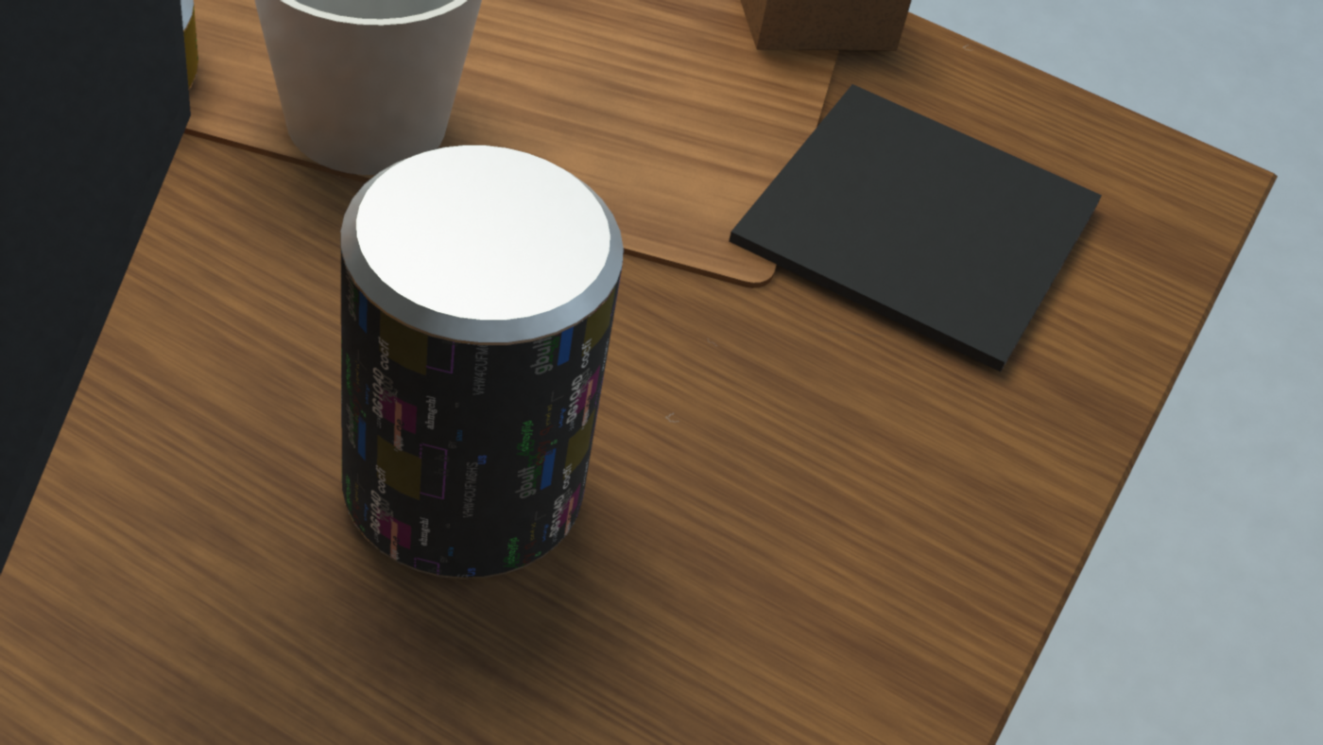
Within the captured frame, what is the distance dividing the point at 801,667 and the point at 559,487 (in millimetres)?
89

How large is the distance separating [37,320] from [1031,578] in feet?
1.027

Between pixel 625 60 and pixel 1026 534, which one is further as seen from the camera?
pixel 625 60

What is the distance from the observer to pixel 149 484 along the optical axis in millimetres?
501

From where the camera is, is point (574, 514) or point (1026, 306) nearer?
point (574, 514)

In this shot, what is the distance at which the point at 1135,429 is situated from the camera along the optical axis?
0.573 m

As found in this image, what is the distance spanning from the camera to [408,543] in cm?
48.0

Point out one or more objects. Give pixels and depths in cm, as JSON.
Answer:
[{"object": "tile", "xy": [919, 224], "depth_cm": 61.7}]

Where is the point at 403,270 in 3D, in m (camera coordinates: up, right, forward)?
(0.026, -0.065, 0.421)

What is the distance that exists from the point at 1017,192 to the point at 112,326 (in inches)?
13.11

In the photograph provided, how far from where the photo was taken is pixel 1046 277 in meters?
0.607

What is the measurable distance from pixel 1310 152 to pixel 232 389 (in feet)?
6.556

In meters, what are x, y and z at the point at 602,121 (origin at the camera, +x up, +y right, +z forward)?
(0.096, -0.023, 0.640)

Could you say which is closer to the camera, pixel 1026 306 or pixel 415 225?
pixel 415 225

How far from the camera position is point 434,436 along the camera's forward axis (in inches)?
17.40

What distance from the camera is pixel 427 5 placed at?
2.009 feet

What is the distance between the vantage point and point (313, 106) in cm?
57.6

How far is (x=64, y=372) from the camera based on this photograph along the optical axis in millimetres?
367
